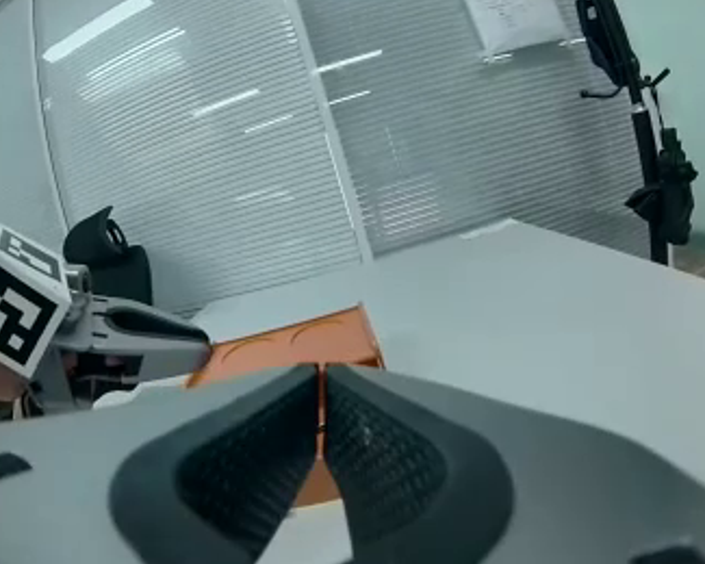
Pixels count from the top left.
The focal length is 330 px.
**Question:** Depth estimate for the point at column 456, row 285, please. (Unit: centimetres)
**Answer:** ~67 cm.

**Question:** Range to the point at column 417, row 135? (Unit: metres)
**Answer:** ~0.91 m.

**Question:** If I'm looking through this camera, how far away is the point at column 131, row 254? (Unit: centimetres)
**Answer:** ~82 cm.

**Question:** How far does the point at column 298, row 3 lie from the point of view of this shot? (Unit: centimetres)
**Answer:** ~77 cm.

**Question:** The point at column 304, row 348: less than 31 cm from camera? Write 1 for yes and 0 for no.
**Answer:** 0

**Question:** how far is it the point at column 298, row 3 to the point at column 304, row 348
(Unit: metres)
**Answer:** ~1.00 m.

